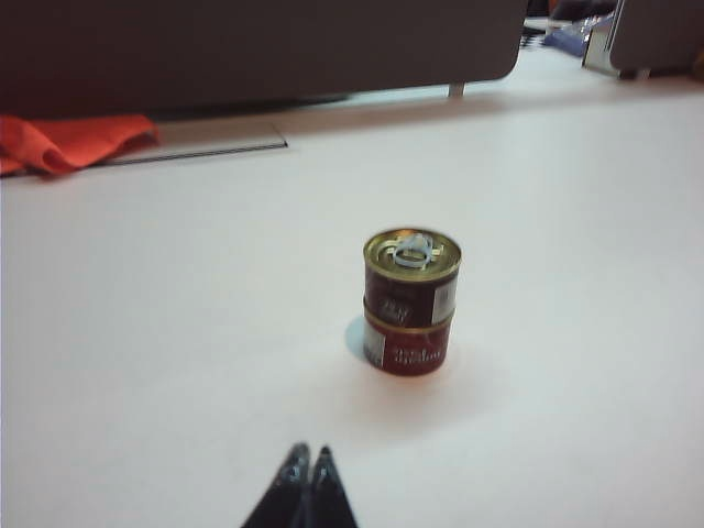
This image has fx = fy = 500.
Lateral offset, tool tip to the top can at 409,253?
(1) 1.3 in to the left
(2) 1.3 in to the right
(2)
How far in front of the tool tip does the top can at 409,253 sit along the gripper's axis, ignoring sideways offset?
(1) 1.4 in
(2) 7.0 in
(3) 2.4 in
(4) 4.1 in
(2)
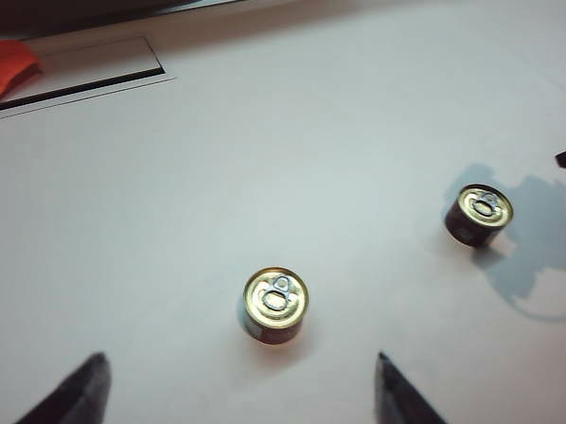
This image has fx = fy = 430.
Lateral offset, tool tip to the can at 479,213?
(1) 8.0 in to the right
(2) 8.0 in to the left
(1)
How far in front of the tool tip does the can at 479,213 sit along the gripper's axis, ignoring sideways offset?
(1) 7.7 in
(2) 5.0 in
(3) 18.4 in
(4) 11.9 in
(4)
